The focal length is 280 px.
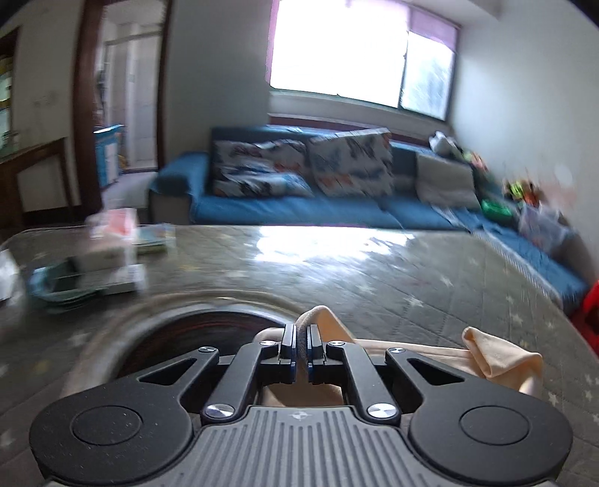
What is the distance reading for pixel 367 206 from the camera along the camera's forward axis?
5.685ft

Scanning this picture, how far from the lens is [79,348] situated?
0.24 meters

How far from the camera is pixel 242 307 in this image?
34.0 cm

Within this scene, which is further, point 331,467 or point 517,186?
point 517,186

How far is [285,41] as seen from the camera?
2.12 metres

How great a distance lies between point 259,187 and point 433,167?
1.44m

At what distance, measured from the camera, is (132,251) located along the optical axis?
375 millimetres

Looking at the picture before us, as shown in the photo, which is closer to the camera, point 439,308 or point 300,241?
point 439,308

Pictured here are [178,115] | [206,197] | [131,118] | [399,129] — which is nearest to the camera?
[206,197]

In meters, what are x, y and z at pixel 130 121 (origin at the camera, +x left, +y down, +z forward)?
(2.654, -2.221, 3.355)

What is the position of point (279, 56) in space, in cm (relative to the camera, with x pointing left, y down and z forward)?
(20.9, -204.1, 220.4)

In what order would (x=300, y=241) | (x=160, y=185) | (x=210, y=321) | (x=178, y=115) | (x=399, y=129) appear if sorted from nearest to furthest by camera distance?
(x=210, y=321), (x=300, y=241), (x=160, y=185), (x=178, y=115), (x=399, y=129)

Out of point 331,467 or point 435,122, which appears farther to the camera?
point 435,122

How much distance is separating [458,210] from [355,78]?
1739 mm

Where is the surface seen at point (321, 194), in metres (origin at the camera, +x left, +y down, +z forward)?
(-0.136, -0.448, 1.794)

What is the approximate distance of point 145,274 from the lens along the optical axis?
0.37 m

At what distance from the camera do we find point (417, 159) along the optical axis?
2040mm

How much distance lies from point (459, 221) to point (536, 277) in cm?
71.5

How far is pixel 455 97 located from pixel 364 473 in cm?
365.7

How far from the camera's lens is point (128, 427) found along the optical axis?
0.05 metres

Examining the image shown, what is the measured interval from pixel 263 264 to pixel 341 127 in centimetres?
229.0

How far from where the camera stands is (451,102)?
2589mm

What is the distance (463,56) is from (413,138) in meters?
1.39
